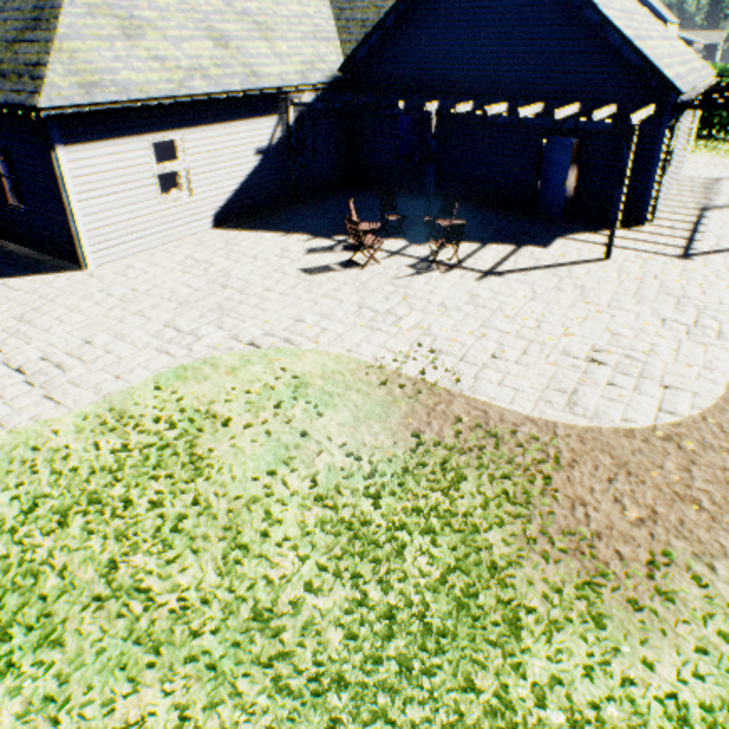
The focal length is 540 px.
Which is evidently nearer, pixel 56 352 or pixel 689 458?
pixel 689 458

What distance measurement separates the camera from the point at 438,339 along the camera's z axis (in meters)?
9.17

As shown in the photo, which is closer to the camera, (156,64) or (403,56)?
(156,64)

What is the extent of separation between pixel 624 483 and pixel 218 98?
40.7 ft

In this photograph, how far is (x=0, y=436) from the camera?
24.0ft

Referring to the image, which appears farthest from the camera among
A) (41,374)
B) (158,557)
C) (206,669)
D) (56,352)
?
(56,352)

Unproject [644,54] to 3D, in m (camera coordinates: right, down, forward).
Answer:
(6.74, -7.46, 11.95)

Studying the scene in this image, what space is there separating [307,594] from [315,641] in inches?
18.0

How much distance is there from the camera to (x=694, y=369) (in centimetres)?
815

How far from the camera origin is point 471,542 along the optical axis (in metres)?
5.50

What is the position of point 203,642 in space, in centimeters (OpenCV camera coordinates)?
(-135, 233, 487)

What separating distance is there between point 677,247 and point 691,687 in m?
11.3

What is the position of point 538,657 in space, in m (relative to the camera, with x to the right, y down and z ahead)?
(1.45, 2.39, 4.60)

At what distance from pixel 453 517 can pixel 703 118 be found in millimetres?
30367

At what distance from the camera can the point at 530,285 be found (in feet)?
36.1

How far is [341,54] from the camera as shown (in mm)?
17586

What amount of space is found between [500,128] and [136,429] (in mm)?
13152

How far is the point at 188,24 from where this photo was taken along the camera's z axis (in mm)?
13879

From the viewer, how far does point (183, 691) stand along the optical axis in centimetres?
455

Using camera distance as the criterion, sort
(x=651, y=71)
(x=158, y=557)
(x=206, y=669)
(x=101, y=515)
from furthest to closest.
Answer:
(x=651, y=71) → (x=101, y=515) → (x=158, y=557) → (x=206, y=669)

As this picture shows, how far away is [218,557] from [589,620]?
11.5ft

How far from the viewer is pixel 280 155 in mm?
15866
